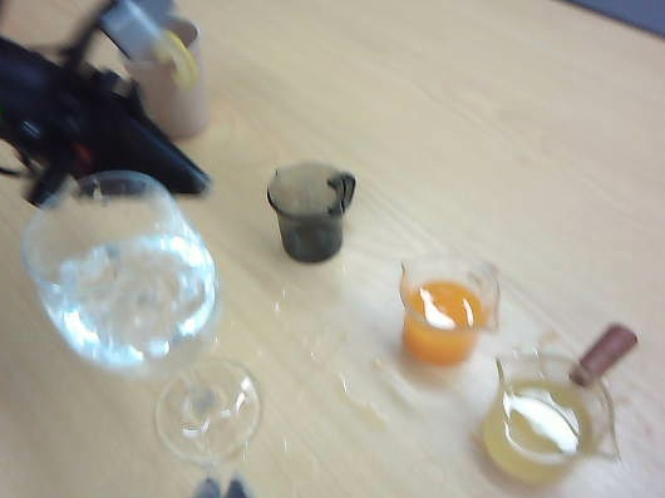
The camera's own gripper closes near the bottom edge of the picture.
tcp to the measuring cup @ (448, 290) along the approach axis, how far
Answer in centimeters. about 25.5 cm
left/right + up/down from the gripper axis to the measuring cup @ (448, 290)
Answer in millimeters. right 116 mm and down 128 mm
